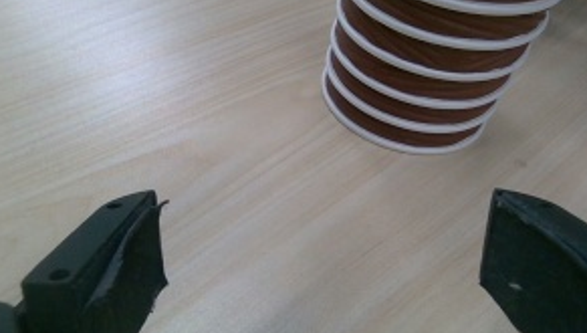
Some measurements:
- range the surface at 204,297 to the surface at 79,186: 2.9 inches
- the surface at 398,182 → the surface at 517,237 length: 4.5 inches
- straight-line distance the surface at 47,251 to the surface at 152,259: 3.6 inches
- camera depth of the surface at 398,182: 7.9 inches
- nearer the camera, the surface at 152,259 or the surface at 47,251: the surface at 152,259
- the surface at 523,146 camera distance: 8.9 inches
- greater camera distance (the surface at 517,237, the surface at 79,186): the surface at 79,186
